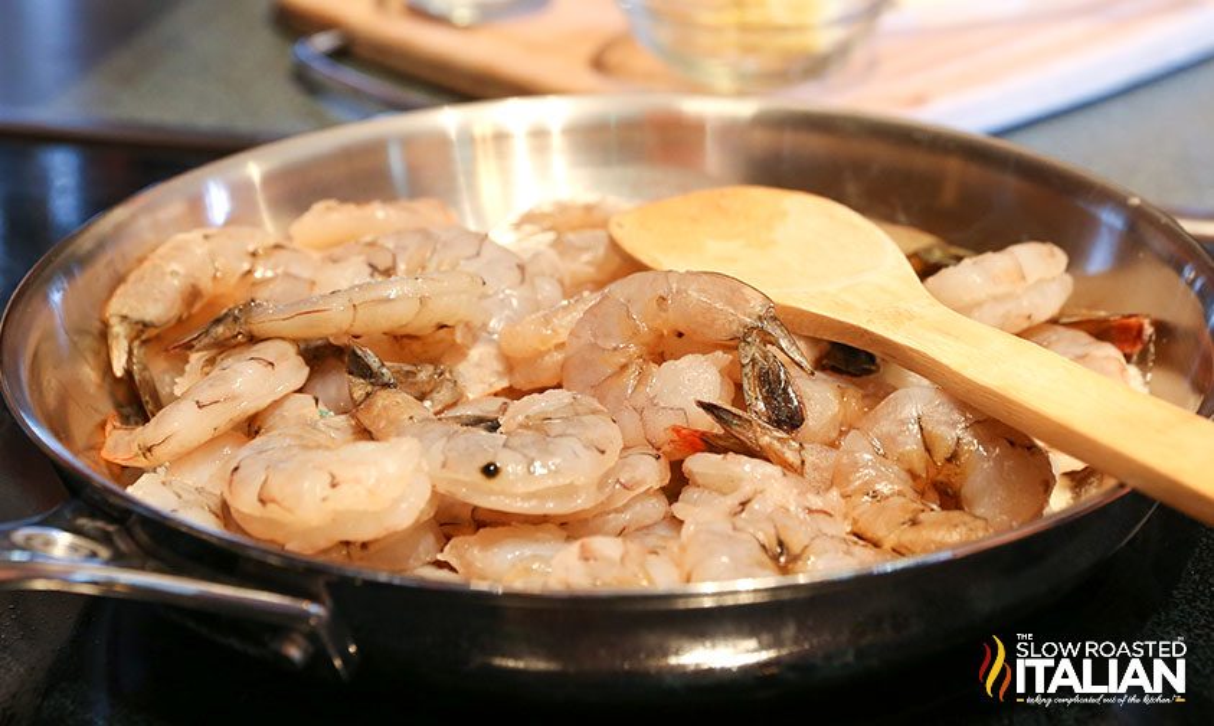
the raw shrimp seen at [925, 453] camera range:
449 millimetres.
